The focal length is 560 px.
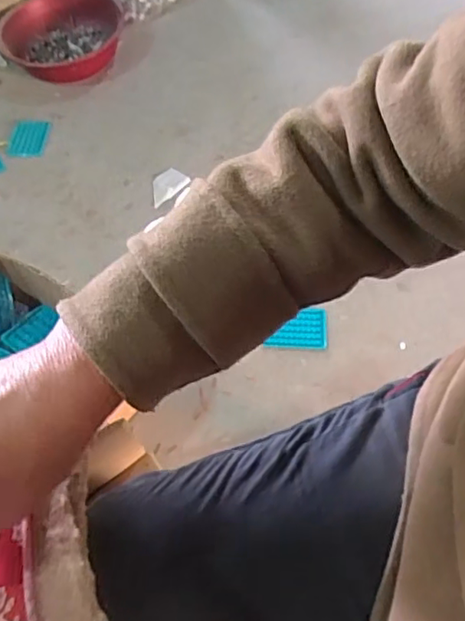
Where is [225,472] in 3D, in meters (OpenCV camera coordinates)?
(-0.005, 0.110, 0.388)

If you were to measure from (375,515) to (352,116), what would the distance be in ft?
0.805

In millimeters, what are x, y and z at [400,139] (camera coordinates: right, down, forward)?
(80, -81, 264)

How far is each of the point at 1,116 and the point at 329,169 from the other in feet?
4.856

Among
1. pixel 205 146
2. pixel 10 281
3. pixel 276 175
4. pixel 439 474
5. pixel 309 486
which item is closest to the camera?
pixel 276 175

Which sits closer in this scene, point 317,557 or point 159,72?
point 317,557

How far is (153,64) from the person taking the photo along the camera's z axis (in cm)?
160.5

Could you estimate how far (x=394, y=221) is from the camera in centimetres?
30.2

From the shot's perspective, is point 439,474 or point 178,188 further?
point 178,188

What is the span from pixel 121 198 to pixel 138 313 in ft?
3.914

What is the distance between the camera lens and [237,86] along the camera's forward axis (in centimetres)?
159.9

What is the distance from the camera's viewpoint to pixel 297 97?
5.303 ft

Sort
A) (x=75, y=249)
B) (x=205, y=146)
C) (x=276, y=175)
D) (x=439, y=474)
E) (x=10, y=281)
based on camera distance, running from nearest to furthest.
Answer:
(x=276, y=175) → (x=439, y=474) → (x=10, y=281) → (x=75, y=249) → (x=205, y=146)

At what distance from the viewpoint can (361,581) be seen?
354mm

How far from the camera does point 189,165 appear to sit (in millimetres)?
1466

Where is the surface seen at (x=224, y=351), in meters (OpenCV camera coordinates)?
(-0.004, 0.021, 0.293)

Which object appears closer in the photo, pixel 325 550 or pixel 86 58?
pixel 325 550

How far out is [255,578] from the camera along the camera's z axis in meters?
0.351

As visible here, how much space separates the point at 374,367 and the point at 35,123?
109.0 cm

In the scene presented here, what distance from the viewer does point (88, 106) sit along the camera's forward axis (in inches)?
60.48

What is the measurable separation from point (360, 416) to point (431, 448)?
6.8 centimetres

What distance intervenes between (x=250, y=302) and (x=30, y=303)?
80.3 centimetres

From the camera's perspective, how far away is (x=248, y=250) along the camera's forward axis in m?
0.273
